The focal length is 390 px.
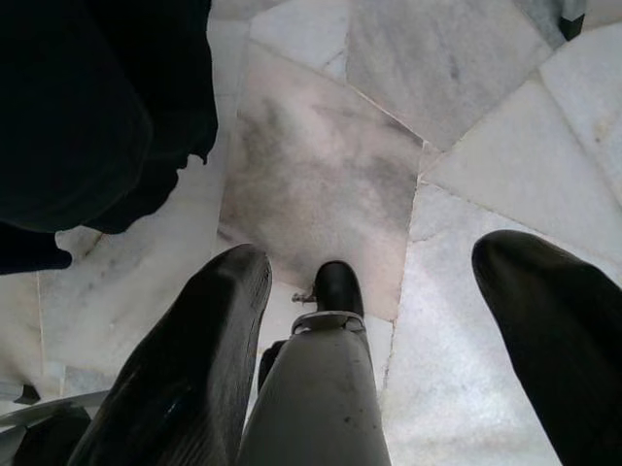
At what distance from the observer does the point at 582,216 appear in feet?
1.99

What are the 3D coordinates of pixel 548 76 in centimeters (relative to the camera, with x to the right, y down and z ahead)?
(37.3, -24.1, 61.5)

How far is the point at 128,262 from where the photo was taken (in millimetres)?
666

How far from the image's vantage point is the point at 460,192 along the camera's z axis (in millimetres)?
620

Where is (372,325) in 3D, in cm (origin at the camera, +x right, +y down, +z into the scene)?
(9.7, 15.5, 62.8)

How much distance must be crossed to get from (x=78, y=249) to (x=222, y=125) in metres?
0.33

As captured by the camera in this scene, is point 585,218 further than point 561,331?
Yes

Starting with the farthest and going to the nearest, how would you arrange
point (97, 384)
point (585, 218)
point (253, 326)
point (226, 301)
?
point (97, 384) → point (585, 218) → point (253, 326) → point (226, 301)

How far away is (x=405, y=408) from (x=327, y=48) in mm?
600

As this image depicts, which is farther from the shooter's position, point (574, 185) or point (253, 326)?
point (574, 185)

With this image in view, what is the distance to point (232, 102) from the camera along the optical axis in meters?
0.66

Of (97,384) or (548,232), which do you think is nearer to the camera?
(548,232)

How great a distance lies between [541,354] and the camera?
0.08m

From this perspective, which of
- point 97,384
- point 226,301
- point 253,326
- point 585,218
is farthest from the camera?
point 97,384

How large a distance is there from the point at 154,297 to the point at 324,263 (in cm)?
29.5

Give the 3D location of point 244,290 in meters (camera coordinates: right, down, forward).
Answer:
(-0.013, 0.012, 0.077)

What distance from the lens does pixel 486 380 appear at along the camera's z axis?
61.2 cm

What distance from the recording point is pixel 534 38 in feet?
2.02

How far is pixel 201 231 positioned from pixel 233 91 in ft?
0.79

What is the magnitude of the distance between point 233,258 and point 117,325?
2.240 feet

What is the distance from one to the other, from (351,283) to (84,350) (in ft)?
1.57

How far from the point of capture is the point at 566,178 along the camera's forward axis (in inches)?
24.01

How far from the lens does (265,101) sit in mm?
654
